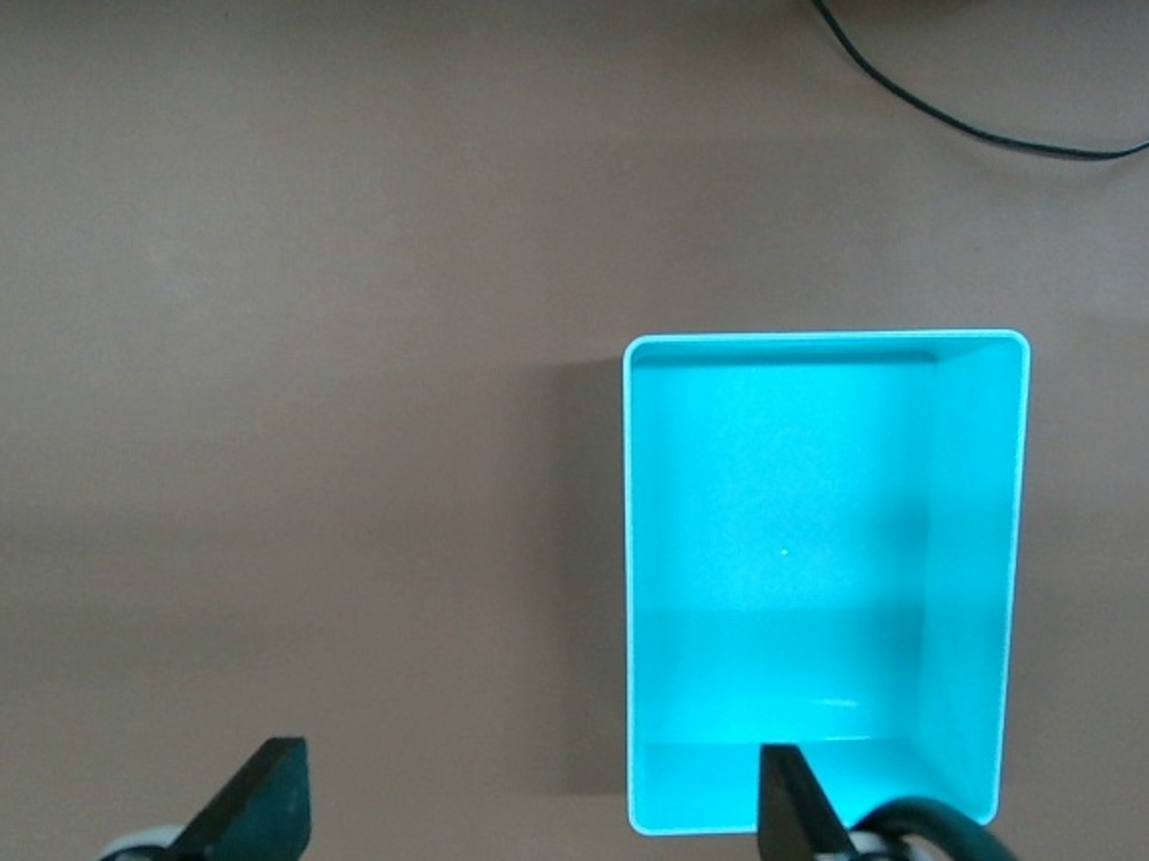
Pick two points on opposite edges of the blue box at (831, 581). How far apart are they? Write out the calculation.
Physical size ≈ 25.4 cm
Edge pixels: (628, 584), (1013, 579)
Size in the image = √((1013 - 628)² + (584 - 579)²) = 385 px
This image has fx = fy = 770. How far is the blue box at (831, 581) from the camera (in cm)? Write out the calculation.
Depth = focal length × physical size / size in the image = 770 × 25.4 / 385 = 50.8 cm
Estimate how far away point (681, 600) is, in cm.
57.6
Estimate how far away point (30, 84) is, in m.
0.520
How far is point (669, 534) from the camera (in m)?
0.568
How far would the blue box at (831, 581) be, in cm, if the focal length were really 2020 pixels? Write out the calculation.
Depth = focal length × physical size / size in the image = 2020 × 25.4 / 385 = 133.3 cm
